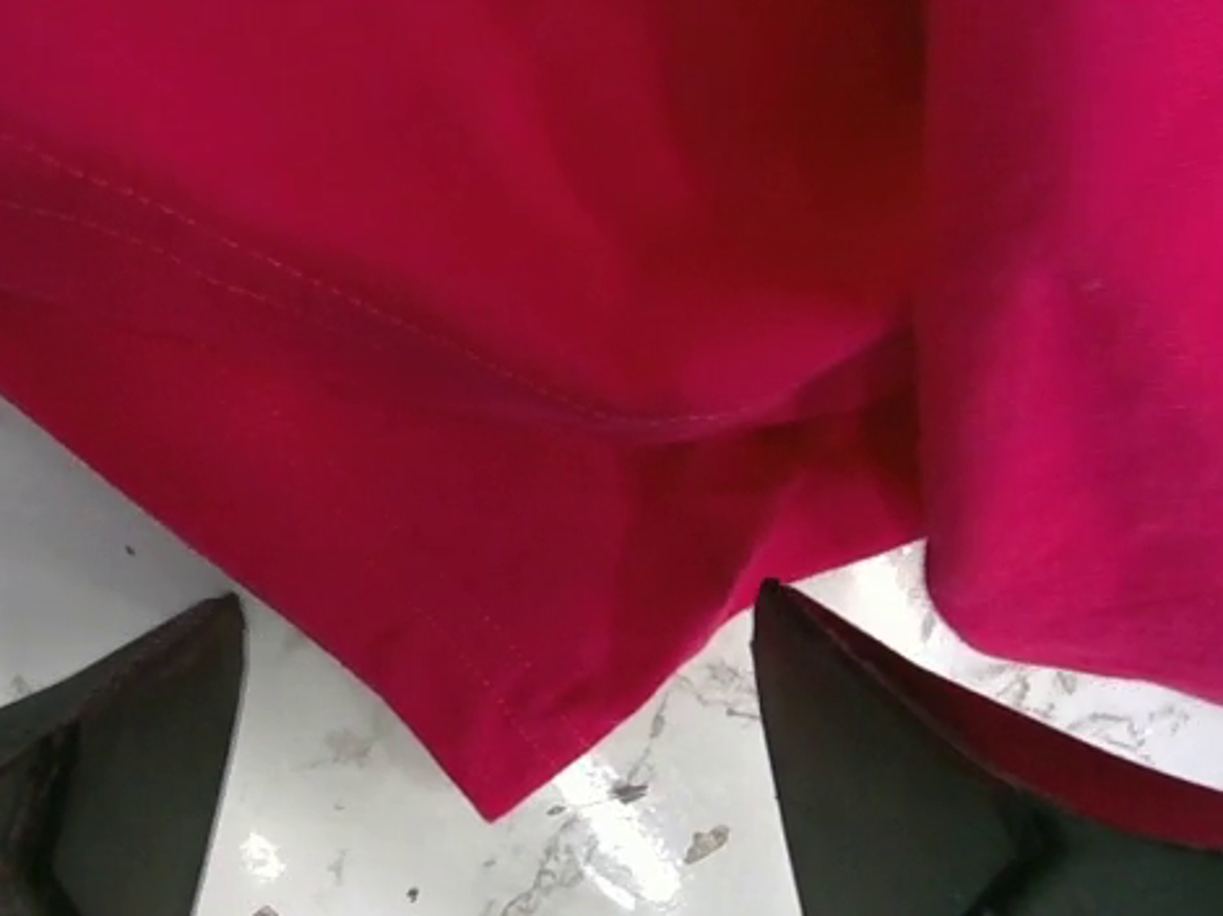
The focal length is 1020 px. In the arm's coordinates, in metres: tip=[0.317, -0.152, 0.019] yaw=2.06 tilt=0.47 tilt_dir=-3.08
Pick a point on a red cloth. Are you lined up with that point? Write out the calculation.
Red cloth: pixel (503, 243)
Going straight down, the gripper lands at: (492, 613)
Error right in the picture: about 0.000 m
Error up in the picture: about 0.055 m
Picture right, in the arm's axes = (cos(yaw), sin(yaw)) = (cos(2.06), sin(2.06)) = (-0.470, 0.883)
Picture up, in the arm's axes = (-sin(yaw), cos(yaw)) = (-0.883, -0.470)
Move = error right * picture right + error up * picture up = 0.000 * (-0.470, 0.883) + 0.055 * (-0.883, -0.470) = (-0.049, -0.026) m
Target = tip + move = (0.317, -0.152) + (-0.049, -0.026) = (0.268, -0.178) m
Length of the move = sqrt((-0.049)^2 + (-0.026)^2) = 0.055 m
Lined up (within 0.02 m)? 0.055 >= 0.02, so no
